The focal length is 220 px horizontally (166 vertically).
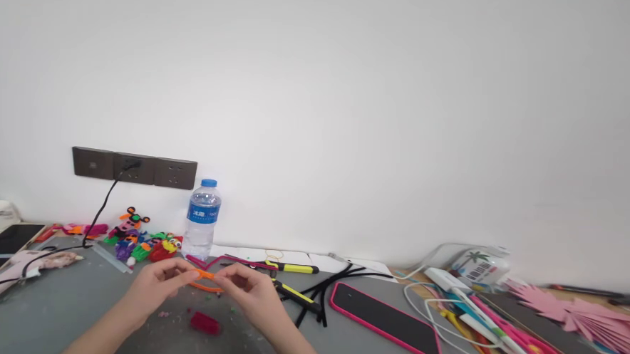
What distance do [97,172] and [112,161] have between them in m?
0.051

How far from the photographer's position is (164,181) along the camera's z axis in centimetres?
38.0

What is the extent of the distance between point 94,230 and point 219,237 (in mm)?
296

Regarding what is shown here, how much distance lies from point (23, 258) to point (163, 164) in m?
0.337

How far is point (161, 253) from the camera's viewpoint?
370 mm

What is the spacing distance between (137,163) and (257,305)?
0.366 meters

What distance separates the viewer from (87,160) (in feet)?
1.004

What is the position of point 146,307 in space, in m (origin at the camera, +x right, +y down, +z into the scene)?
(-0.193, 0.218, 0.227)

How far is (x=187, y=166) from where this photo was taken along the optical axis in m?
0.388

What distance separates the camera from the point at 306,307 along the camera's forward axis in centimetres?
42.6

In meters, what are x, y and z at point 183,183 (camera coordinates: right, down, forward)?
(-0.251, 0.019, 0.397)

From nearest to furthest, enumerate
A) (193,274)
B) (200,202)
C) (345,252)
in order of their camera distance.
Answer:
(193,274)
(200,202)
(345,252)

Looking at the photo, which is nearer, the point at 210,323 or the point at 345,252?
the point at 210,323

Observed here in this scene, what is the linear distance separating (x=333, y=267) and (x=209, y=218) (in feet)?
1.051

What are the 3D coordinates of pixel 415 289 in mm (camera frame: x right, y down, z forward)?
(187, 312, 615)

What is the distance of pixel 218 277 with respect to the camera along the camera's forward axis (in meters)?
0.302

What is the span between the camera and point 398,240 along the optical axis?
0.810 metres

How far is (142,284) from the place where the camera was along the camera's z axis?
0.785 feet

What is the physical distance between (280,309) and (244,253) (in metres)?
0.228

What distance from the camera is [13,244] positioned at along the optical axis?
0.305 meters

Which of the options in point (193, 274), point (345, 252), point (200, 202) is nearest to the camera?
point (193, 274)
